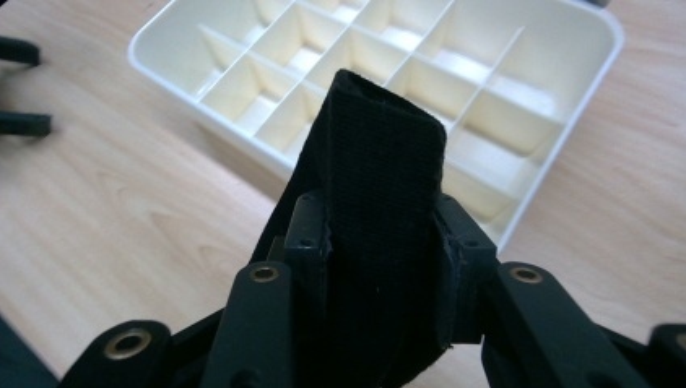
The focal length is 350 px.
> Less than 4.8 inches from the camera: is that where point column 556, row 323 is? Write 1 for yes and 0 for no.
1
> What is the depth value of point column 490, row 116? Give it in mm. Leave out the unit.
265
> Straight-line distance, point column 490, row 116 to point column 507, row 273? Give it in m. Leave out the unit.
0.224
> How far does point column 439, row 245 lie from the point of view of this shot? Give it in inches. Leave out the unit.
3.1
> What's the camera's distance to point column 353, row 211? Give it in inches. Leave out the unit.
3.2
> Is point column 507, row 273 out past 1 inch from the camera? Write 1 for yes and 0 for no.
1
